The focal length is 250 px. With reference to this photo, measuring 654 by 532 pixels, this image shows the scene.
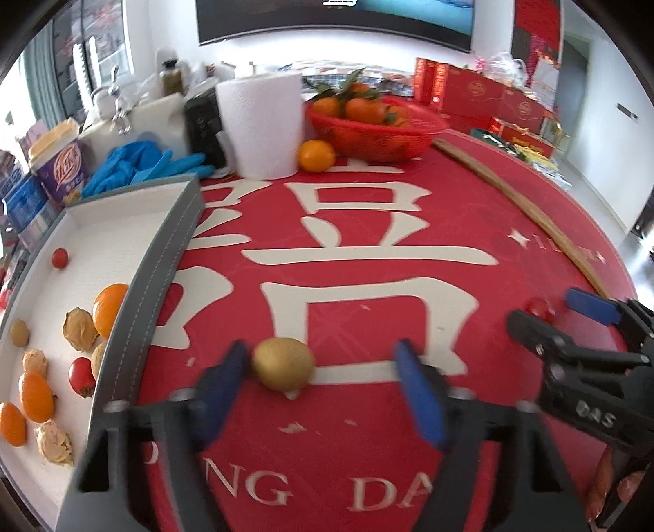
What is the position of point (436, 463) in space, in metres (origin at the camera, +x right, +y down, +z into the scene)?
(0.054, 0.086, 0.085)

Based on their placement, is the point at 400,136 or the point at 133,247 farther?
the point at 400,136

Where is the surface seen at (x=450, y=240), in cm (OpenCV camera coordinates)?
(9.9, -3.0, 17.3)

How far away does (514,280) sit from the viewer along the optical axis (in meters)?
0.149

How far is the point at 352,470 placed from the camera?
0.286 ft

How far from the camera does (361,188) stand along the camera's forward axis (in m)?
0.212

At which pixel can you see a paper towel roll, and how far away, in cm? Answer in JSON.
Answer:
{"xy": [262, 123], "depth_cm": 18.0}

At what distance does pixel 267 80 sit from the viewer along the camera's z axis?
15.2 cm

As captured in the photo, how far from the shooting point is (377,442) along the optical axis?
95 millimetres

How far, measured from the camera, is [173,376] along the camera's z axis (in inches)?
4.39

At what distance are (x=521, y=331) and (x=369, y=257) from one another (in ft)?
0.349

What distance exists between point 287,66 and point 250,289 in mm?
1664

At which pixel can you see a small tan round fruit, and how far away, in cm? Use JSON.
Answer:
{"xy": [283, 363], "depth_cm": 9.7}

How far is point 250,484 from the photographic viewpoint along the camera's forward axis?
0.081 metres

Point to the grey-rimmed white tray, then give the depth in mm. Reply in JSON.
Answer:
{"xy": [164, 262], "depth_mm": 135}

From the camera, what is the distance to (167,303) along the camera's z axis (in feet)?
0.458

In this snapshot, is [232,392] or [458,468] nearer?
[458,468]

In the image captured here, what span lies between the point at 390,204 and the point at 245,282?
13.2cm

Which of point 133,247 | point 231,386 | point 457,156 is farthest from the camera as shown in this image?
point 457,156
